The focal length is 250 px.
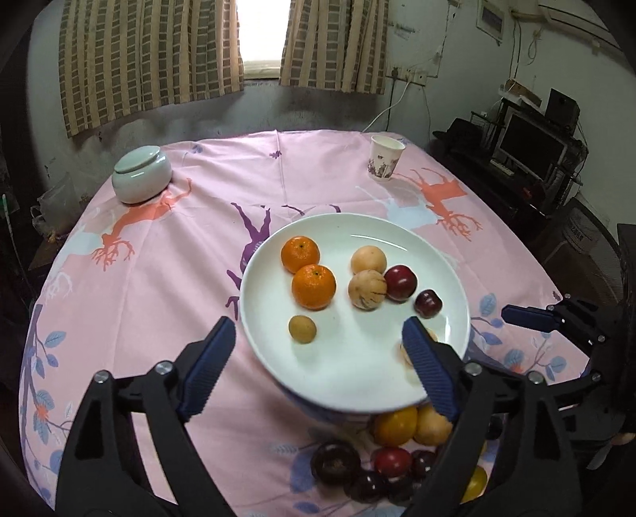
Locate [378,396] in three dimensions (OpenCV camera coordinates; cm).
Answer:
(5.4, 12.8, 18.6)

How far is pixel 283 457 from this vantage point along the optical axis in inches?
6.04

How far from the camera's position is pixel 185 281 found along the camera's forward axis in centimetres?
27.4

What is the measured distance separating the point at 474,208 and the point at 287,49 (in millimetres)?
865

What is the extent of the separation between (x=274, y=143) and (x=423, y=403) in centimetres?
59.7

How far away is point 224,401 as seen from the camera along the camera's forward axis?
0.184 metres

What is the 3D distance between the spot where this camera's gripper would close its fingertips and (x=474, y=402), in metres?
0.092

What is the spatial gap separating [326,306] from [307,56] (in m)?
0.972

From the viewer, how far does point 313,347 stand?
0.229 meters

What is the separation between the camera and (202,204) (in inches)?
15.21

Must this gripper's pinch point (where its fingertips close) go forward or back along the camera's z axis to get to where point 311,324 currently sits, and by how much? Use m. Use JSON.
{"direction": "forward", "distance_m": 0.092}

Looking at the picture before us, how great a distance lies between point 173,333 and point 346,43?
1050mm

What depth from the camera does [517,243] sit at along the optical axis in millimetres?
378

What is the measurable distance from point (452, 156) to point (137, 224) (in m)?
1.359

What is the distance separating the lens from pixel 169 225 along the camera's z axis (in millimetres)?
339

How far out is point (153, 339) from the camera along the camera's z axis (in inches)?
8.40

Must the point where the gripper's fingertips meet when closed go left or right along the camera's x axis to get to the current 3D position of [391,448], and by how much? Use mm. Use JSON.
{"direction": "right", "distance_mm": 62}

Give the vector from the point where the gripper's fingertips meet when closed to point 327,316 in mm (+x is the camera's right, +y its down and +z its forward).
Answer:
(10, 34, 125)

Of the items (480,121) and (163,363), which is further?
(480,121)

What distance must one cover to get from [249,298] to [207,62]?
0.953 m

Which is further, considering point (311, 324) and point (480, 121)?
point (480, 121)

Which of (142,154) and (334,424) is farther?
(142,154)

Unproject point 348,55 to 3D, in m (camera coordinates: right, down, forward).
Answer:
(0.118, -0.766, 0.715)

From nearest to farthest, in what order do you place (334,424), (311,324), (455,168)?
(334,424)
(311,324)
(455,168)

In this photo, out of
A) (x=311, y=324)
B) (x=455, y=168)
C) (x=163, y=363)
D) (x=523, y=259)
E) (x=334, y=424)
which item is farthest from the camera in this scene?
(x=455, y=168)

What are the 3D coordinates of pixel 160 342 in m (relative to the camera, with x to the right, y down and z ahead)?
(-0.171, 0.098, 0.213)

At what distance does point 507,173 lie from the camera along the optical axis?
864mm
